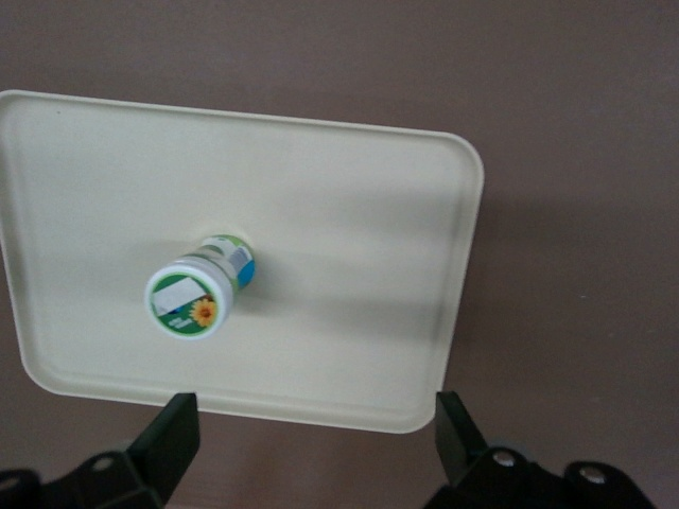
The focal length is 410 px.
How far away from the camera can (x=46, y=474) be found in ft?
1.395

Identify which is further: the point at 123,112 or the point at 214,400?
the point at 214,400

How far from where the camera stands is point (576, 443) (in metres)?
0.387

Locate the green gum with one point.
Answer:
(197, 290)

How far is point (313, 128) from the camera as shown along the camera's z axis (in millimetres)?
311

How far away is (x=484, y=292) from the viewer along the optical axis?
0.346 meters

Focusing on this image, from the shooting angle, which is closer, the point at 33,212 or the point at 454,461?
the point at 454,461

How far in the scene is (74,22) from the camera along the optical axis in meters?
0.297

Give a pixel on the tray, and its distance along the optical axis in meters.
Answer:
[350, 266], 0.343 meters

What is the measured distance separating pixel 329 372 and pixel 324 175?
17.9 cm

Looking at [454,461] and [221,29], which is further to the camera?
[221,29]

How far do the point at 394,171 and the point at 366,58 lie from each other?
0.084 metres

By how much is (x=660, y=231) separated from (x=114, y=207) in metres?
0.444

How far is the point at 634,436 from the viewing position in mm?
382

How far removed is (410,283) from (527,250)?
9.9 centimetres

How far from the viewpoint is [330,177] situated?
321mm

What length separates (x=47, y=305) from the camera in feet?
1.202

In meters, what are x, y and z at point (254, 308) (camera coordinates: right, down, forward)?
(-0.079, 0.046, 0.358)

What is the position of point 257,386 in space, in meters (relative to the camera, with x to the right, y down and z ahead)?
(-0.082, 0.123, 0.383)
